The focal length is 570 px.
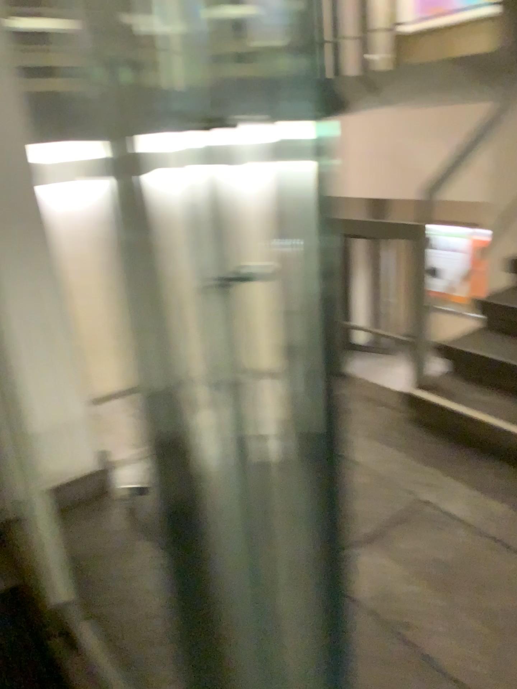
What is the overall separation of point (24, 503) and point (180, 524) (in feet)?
1.98

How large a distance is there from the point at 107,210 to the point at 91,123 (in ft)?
1.12

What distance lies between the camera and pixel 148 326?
2588 millimetres

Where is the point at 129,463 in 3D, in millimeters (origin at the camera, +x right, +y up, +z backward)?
(-605, -595, -2676)

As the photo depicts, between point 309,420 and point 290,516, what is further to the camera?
point 309,420

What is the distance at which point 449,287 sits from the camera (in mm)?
2609

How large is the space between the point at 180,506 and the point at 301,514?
51 cm

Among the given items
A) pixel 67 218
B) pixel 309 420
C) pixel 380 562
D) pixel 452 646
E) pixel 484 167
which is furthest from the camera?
pixel 309 420

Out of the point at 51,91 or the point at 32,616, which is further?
the point at 51,91

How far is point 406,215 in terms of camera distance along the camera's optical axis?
2756 mm

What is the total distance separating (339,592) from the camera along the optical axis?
6.10ft

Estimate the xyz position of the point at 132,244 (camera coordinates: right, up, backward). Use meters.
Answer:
(-0.54, 0.40, -2.45)

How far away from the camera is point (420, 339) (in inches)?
108

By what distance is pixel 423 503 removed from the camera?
2.20 metres

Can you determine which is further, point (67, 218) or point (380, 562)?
point (67, 218)

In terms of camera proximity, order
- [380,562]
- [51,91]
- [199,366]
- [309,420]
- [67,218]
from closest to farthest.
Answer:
1. [199,366]
2. [380,562]
3. [51,91]
4. [67,218]
5. [309,420]

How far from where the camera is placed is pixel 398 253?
9.21 ft

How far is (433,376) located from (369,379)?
0.47 meters

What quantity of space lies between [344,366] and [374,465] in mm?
923

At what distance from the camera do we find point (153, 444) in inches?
109

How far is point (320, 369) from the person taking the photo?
118 inches

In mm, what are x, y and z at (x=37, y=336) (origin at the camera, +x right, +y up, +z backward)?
(-883, 2, -2279)

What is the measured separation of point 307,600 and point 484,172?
76.7 inches
